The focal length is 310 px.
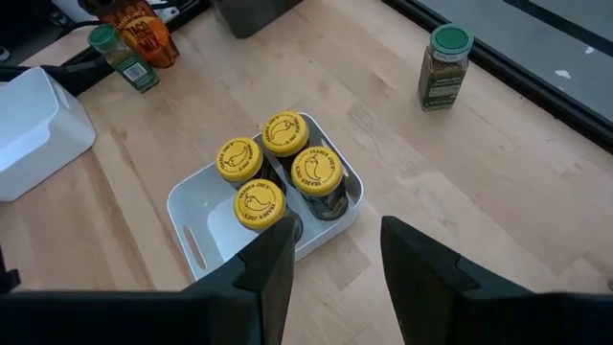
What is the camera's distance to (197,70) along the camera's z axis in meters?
0.540

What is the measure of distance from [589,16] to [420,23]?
1488 mm

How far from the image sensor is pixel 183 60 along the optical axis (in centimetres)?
55.5

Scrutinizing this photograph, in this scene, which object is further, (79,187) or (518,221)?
(79,187)

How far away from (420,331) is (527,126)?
414mm

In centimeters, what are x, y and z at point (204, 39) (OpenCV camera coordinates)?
(-19.2, -24.9, 56.9)

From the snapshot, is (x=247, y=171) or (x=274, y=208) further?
(x=247, y=171)

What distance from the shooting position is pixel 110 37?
448 mm

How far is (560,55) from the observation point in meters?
1.335

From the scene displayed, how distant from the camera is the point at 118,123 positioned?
525mm

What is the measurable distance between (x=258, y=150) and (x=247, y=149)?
1.2cm

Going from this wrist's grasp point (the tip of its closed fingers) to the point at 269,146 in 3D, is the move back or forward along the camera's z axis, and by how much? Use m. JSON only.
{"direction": "forward", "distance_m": 0.208}

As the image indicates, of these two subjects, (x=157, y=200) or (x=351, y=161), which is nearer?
(x=351, y=161)

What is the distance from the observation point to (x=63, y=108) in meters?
0.462

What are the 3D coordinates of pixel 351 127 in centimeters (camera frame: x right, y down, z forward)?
(6.0, -6.6, 43.8)

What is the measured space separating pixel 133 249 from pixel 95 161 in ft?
0.591

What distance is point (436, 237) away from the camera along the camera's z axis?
360 millimetres

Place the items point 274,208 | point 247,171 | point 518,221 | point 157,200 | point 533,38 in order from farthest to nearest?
point 533,38 > point 157,200 > point 518,221 > point 247,171 > point 274,208

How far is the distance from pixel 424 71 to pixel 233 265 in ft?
1.266

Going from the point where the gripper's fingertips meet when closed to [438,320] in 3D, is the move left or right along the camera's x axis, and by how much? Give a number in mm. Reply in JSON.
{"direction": "right", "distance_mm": 18}

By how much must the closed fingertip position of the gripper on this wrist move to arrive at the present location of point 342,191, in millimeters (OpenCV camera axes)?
(25, -2, 217)

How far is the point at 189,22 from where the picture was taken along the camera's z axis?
1.956 feet

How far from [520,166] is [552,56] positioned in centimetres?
135.7

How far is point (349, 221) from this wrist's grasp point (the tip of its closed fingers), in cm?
25.5

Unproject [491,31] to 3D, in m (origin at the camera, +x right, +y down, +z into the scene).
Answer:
(0.863, -0.678, 1.449)

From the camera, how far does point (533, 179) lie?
36.4cm

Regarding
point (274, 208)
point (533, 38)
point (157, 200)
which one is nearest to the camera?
point (274, 208)
